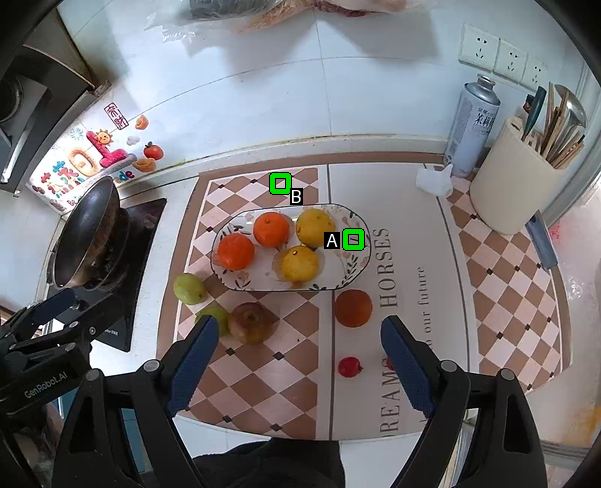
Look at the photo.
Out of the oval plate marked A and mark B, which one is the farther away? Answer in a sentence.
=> Mark B, it's more distant.
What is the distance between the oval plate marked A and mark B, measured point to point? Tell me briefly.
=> Roughly 20.5 cm.
